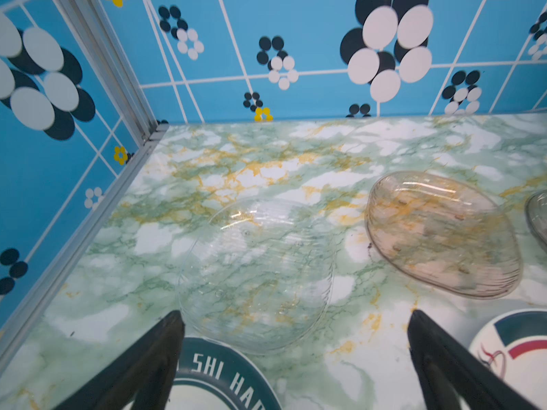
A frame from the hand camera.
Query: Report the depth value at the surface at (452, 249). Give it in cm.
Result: Approx. 23.0 centimetres.
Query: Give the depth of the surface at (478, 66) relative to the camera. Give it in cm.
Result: Approx. 37.0 centimetres.
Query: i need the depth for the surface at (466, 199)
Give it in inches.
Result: Approx. 10.5 inches.
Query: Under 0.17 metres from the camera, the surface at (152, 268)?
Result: No.
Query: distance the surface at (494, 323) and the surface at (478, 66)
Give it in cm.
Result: Approx. 41.7 centimetres.
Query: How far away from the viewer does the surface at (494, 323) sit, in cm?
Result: Approx. 18.1 centimetres.
